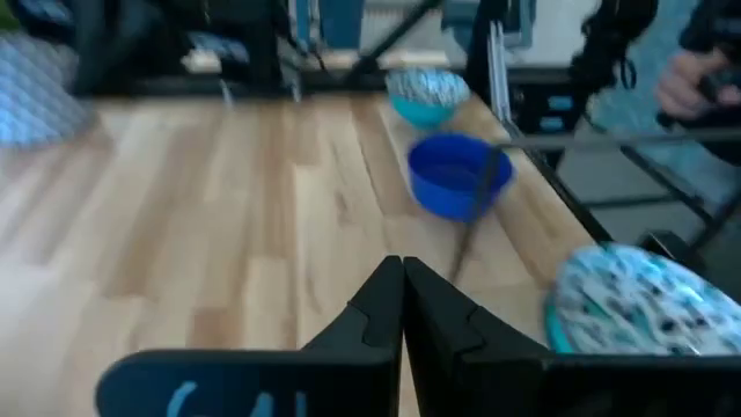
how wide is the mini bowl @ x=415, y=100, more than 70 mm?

yep

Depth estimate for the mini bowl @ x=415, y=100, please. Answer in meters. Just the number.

0.496

